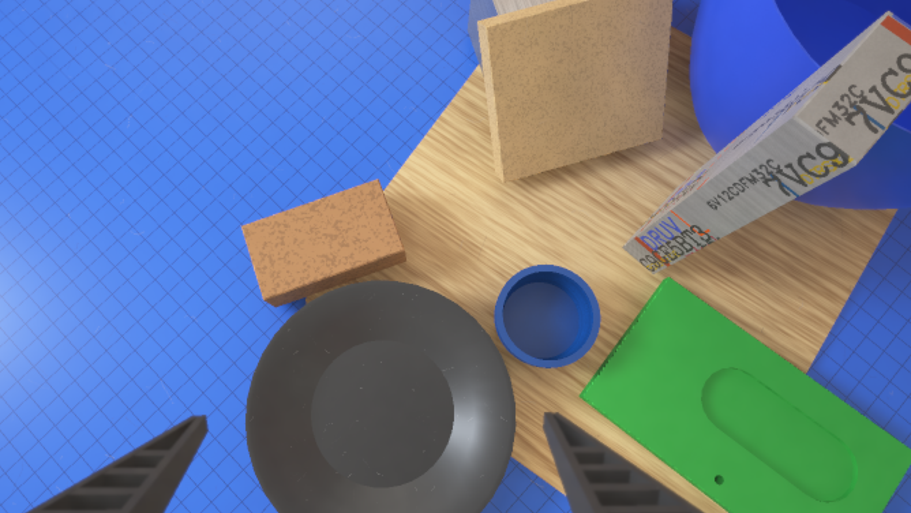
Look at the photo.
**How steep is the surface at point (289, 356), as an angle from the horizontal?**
approximately 31 deg

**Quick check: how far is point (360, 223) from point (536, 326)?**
approximately 120 mm

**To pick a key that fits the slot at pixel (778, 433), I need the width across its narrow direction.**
approximately 37 mm

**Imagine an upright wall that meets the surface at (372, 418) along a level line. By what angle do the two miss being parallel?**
approximately 90 deg

